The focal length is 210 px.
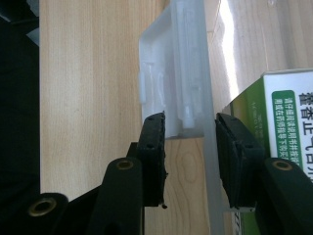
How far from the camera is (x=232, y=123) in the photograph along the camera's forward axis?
8.7 cm

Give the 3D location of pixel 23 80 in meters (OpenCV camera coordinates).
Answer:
(-0.133, -0.037, 0.222)

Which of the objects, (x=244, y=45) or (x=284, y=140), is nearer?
(x=284, y=140)

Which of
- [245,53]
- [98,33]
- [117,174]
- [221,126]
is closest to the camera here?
[117,174]

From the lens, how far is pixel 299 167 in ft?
0.250

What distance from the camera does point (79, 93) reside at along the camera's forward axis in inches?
7.68

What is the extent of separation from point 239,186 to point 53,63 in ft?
0.637

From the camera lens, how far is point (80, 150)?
0.189 metres

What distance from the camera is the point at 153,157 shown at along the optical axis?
0.247 feet

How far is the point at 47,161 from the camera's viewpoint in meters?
0.192

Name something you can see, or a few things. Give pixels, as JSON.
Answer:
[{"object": "white latch", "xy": [168, 92]}]

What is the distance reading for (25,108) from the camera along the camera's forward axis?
0.706ft

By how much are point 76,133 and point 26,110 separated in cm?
6.5

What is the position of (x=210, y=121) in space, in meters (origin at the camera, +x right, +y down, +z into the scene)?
(0.021, 0.001, 0.082)

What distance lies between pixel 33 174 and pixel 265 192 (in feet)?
0.696

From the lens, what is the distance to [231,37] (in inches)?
7.10

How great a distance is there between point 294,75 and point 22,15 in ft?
1.574

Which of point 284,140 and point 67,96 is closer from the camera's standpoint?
point 284,140
